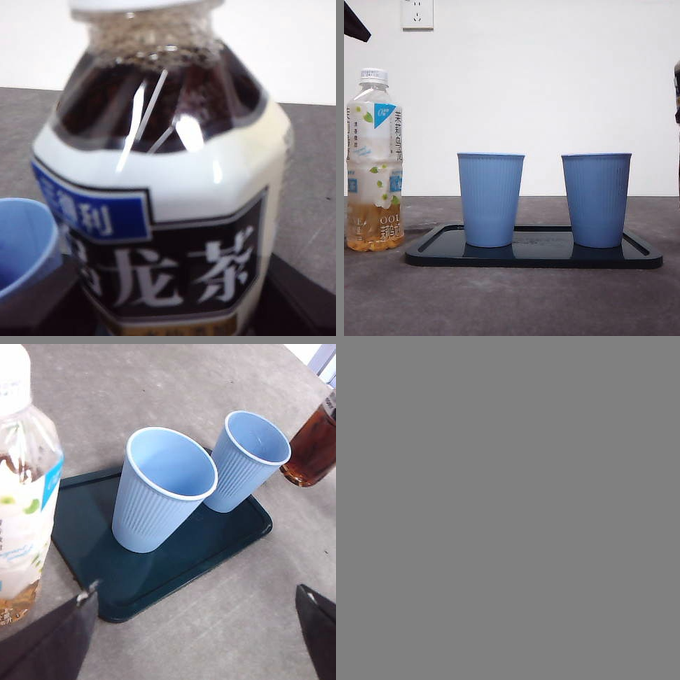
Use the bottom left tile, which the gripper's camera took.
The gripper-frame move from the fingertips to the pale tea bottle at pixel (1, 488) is 8.4 cm left, 3.3 cm up and 3.1 cm forward.
